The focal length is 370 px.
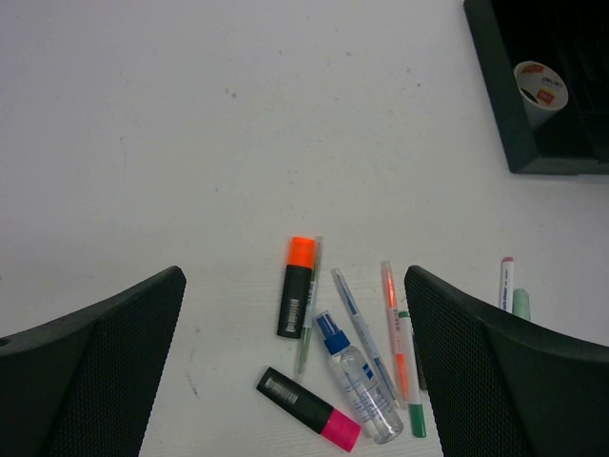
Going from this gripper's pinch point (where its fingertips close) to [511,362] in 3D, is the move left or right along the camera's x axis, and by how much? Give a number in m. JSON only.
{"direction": "right", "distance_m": 0.048}

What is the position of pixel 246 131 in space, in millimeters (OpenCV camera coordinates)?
(-76, -119, 444)

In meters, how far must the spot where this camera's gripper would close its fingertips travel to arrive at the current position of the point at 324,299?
0.248

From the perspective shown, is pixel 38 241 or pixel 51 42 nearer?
pixel 38 241

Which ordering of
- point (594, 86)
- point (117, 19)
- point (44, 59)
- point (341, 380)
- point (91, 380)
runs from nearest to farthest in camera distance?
point (91, 380) < point (341, 380) < point (44, 59) < point (117, 19) < point (594, 86)

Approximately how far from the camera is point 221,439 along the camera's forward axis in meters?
0.331

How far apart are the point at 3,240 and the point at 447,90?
0.563 meters

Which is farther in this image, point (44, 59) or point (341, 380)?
point (44, 59)

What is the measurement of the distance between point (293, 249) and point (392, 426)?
192mm

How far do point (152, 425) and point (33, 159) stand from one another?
0.978ft

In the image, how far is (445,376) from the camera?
108mm

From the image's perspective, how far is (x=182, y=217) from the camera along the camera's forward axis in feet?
1.294

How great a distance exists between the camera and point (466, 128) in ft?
1.665

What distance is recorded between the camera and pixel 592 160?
46.3cm

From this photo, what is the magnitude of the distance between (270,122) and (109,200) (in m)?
0.203

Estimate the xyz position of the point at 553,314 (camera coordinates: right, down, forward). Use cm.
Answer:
(28.6, 9.8, 43.2)

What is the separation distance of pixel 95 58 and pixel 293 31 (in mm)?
255

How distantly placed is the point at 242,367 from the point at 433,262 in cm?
24.0

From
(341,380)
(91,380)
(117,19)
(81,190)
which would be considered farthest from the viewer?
(117,19)

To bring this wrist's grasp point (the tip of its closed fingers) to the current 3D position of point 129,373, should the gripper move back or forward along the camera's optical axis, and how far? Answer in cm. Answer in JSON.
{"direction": "back", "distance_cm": 4.2}

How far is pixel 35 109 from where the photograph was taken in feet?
1.337

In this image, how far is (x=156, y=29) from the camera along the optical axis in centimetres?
47.3

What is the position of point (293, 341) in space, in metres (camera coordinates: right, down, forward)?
(-0.017, 0.110, 0.371)

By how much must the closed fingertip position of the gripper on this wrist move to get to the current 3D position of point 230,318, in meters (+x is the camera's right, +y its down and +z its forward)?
(-0.071, 0.062, 0.220)

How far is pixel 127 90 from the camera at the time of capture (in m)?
0.435

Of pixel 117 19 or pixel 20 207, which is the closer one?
pixel 20 207

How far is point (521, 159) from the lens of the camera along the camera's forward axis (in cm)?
47.2
